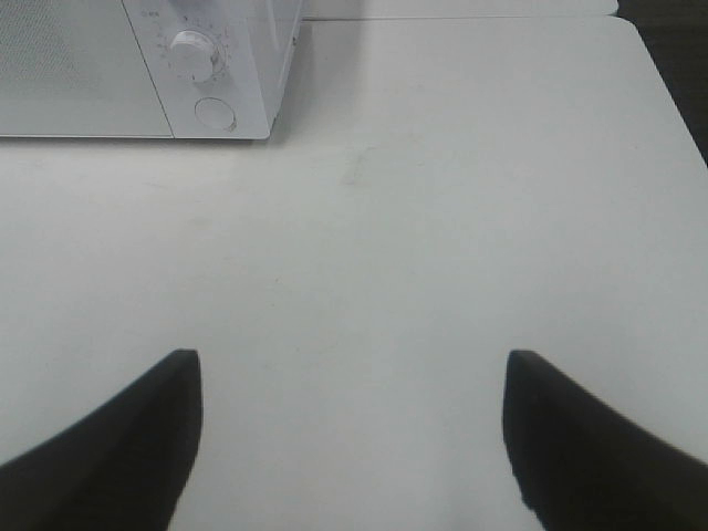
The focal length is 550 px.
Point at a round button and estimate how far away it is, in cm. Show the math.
Location: (212, 111)
Opposite edges: (195, 108), (234, 118)
Apparent size = √((234 - 195)² + (118 - 108)²) = 40 px
Real size ≈ 3.6 cm
Distance = focal length × real size / apparent size = 550 × 3.6 / 40 = 49.5 cm
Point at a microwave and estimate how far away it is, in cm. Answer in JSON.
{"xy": [138, 69], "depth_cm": 47.2}
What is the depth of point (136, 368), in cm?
39.6
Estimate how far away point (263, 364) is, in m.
0.39
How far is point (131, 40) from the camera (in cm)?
45.1
